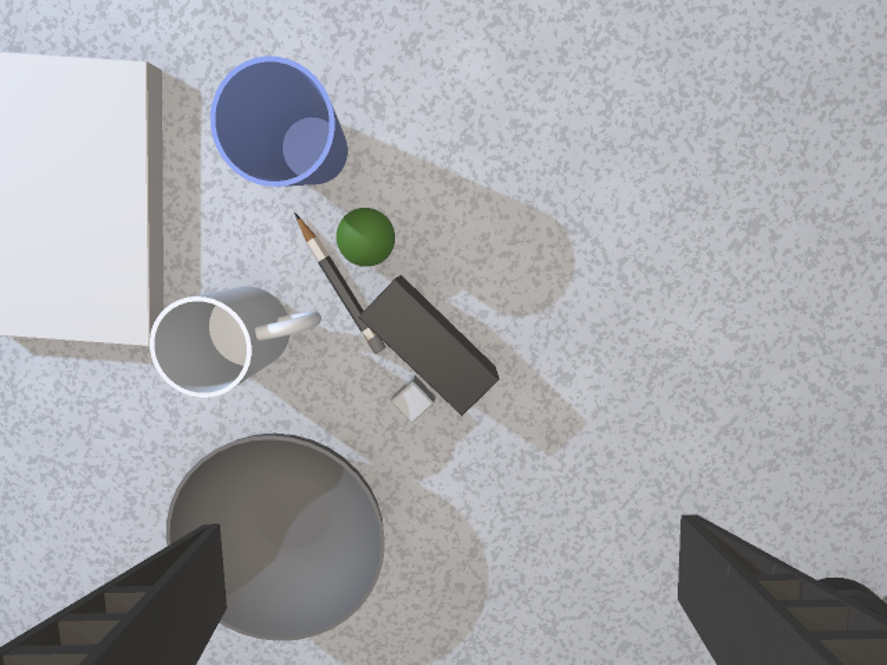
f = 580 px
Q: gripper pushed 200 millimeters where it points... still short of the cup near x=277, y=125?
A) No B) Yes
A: B
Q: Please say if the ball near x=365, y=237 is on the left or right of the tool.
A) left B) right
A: A
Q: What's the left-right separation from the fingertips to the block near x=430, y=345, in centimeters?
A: 1.1 centimeters left
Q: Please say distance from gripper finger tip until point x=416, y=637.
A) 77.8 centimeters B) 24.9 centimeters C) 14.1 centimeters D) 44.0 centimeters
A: D
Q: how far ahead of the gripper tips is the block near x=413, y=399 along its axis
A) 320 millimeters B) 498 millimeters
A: A
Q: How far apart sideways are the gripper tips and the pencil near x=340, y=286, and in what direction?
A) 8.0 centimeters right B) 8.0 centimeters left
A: B
